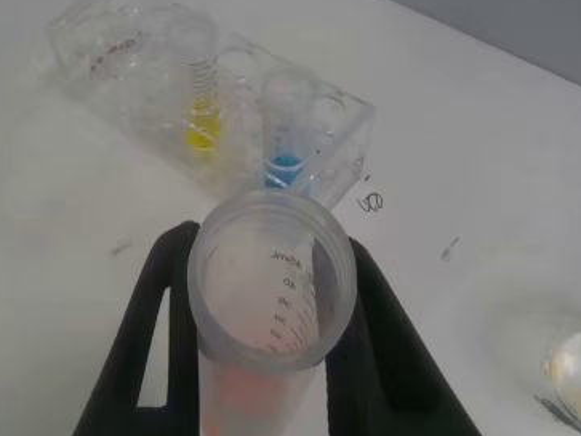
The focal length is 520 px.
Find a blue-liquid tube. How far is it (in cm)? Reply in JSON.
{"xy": [288, 82], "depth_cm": 28.4}
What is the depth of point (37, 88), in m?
0.466
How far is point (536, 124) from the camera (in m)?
0.398
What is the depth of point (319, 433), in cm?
31.4
